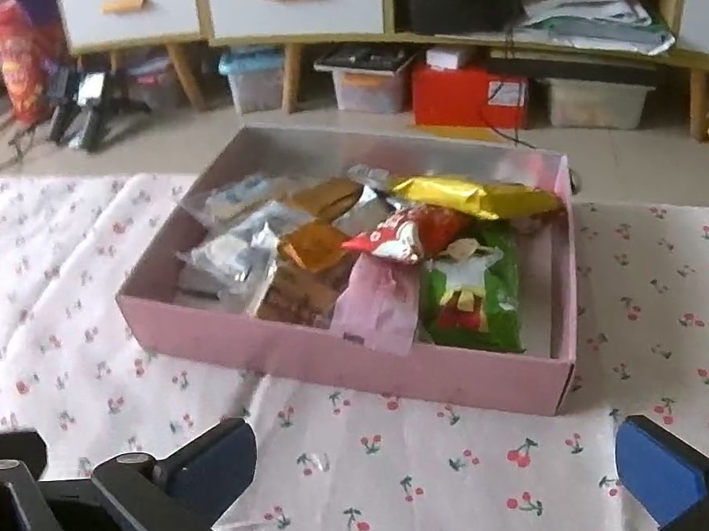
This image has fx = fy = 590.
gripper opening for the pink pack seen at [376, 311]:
1.5 inches
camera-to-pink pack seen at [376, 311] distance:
11.1 inches
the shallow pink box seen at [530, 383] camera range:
11.4 inches
